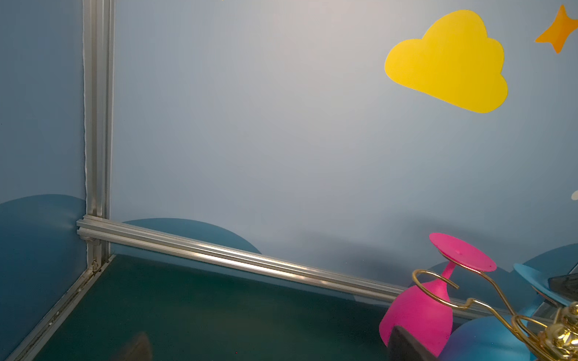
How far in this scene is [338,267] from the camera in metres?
0.625

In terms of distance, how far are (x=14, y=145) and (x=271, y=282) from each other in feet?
1.688

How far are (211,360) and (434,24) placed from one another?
0.647 m

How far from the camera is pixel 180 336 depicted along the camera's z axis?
39.8cm

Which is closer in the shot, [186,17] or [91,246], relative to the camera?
[186,17]

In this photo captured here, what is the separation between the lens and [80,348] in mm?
332

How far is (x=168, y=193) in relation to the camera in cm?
50.4

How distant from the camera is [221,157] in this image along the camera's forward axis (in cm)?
49.2

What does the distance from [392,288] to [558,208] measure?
417mm

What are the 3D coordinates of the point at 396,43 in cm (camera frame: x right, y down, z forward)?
(18.3, -21.7, 46.5)

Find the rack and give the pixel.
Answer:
(561, 332)

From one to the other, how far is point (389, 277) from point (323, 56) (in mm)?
524

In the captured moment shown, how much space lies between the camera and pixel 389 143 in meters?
0.527

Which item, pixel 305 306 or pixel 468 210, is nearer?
pixel 305 306

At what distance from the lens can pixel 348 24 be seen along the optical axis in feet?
1.458

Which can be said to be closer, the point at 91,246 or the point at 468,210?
the point at 91,246

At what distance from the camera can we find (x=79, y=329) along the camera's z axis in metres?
0.352

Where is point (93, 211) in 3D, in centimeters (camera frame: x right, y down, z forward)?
(-40.7, 6.1, 47.5)
